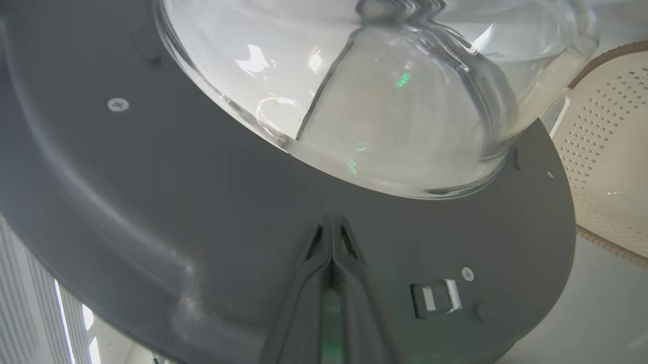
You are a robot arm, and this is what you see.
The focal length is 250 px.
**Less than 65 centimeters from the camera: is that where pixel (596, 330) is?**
yes

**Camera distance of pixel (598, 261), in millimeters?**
409 millimeters

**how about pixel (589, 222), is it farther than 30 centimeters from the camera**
yes

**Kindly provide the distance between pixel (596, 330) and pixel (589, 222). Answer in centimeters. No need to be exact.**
19 centimeters

